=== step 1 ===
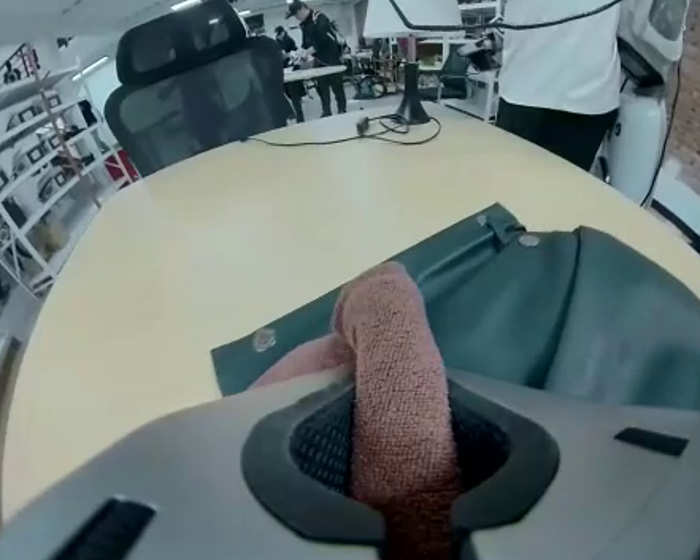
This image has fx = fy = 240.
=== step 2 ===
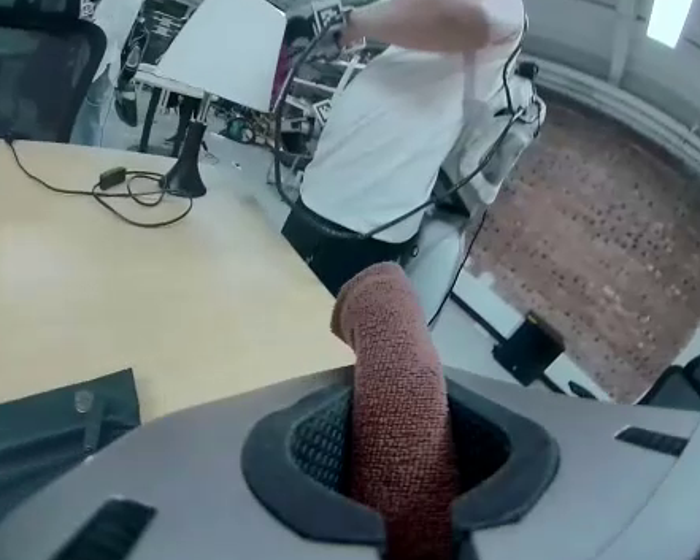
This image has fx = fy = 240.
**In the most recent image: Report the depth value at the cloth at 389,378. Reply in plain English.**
It's about 80 mm away.

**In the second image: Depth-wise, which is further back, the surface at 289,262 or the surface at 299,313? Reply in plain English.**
The surface at 289,262, it's more distant.

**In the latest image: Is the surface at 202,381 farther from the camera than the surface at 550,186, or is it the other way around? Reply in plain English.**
The surface at 550,186 is further away.

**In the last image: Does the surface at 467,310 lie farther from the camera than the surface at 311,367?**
yep

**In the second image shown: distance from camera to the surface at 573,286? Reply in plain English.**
Maybe 1595 mm.

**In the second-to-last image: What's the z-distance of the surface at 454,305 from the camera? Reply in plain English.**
153 mm or so.

